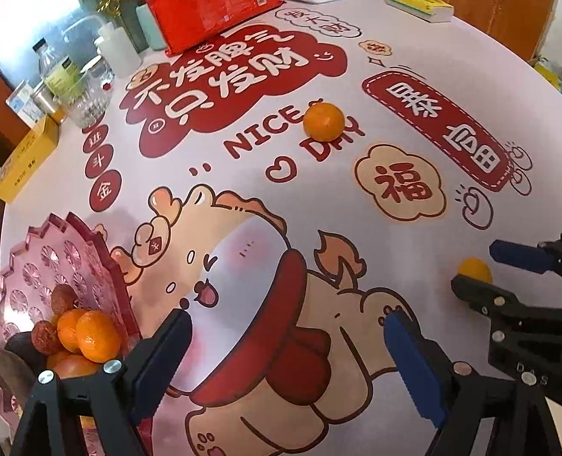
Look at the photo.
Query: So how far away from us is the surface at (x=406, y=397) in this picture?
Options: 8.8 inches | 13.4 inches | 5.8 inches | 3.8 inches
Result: 5.8 inches
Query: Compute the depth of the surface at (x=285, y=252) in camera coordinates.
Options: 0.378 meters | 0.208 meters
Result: 0.208 meters
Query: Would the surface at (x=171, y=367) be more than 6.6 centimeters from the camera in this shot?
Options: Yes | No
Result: Yes
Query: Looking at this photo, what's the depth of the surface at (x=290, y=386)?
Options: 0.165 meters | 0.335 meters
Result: 0.165 meters
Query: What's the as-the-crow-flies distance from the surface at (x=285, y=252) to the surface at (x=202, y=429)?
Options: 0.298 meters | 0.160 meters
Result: 0.160 meters
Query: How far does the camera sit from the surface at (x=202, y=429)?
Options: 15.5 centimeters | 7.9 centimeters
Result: 15.5 centimeters
